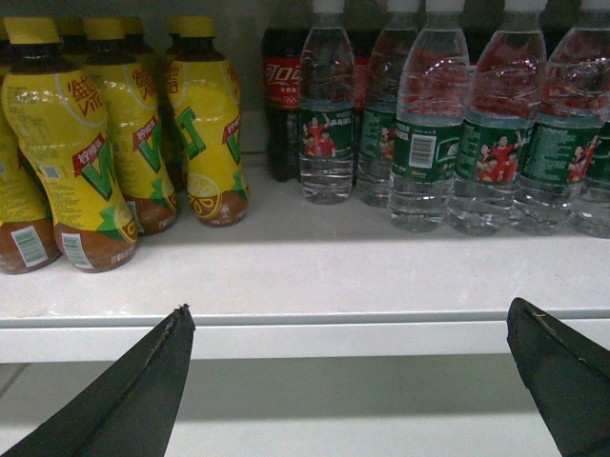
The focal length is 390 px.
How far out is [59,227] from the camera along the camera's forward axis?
31.9 centimetres

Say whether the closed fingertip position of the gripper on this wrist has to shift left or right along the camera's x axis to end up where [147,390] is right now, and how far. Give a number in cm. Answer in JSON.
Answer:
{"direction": "left", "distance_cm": 4.2}

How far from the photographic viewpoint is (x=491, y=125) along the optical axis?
0.343 m

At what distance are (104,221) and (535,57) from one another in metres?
0.389

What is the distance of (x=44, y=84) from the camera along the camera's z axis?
263mm

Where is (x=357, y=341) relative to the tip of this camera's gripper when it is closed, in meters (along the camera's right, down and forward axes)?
(0.026, 0.059, 0.202)

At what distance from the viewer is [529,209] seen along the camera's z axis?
392 mm

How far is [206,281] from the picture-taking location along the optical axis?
1.112ft

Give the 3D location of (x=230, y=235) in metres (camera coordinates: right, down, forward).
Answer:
(-0.088, -0.003, 0.405)

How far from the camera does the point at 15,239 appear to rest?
1.069 ft

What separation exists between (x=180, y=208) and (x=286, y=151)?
14.9 cm

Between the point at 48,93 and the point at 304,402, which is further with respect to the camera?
the point at 304,402

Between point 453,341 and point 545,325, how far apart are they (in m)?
0.236

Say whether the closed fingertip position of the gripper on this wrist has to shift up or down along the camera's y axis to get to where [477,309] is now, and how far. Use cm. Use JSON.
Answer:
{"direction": "down", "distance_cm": 3.5}

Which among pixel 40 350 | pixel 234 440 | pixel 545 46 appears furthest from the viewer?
pixel 234 440

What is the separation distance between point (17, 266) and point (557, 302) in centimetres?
46.4

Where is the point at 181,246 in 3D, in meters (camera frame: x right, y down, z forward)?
(-0.133, 0.008, 0.387)

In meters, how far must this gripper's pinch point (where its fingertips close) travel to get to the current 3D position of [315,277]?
0.246

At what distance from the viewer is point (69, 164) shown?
0.948 ft

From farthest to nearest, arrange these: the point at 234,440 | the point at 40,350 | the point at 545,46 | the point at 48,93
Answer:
the point at 234,440, the point at 545,46, the point at 40,350, the point at 48,93

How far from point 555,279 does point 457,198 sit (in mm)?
117

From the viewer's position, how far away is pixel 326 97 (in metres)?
0.401

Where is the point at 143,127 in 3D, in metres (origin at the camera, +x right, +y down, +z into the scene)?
(-0.155, -0.102, 0.348)

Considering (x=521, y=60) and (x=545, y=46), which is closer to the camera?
(x=521, y=60)

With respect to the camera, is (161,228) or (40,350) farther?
(161,228)

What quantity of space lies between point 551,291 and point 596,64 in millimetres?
197

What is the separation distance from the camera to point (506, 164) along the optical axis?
0.355 meters
